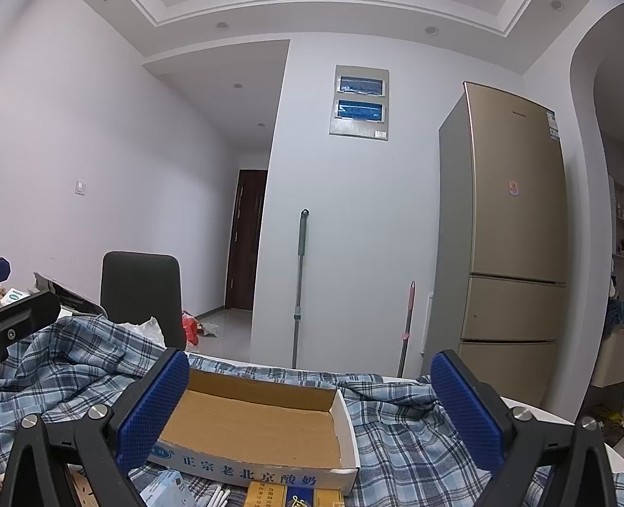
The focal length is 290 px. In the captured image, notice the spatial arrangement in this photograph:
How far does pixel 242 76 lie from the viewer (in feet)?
6.947

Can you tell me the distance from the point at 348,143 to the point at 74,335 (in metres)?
1.512

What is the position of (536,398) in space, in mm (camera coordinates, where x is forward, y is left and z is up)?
(868, -1015, -632)

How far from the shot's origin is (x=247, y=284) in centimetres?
427.0

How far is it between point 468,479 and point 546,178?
48.20 inches

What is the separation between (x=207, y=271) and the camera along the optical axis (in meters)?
3.635

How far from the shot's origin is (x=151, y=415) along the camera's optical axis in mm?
72

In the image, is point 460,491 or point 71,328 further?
point 71,328

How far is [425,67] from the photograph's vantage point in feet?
4.846

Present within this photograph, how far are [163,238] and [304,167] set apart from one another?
1.801 metres

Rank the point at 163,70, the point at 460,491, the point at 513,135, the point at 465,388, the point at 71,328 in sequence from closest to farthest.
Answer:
the point at 465,388
the point at 460,491
the point at 71,328
the point at 513,135
the point at 163,70

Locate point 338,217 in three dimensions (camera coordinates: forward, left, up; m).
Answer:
(1.502, -0.141, 0.188)

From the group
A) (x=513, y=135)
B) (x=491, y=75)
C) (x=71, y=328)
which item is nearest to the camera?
(x=71, y=328)

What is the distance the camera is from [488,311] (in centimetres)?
92.7

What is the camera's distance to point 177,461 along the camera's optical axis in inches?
7.70

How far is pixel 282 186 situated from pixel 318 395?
4.278ft

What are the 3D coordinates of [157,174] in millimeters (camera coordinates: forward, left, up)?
(2337, 1430, 756)

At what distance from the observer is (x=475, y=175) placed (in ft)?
3.120

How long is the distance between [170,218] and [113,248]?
876mm

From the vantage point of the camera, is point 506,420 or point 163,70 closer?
point 506,420

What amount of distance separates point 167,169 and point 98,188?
0.948 meters

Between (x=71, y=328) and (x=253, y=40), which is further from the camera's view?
(x=253, y=40)

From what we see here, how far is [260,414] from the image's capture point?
13.71 inches
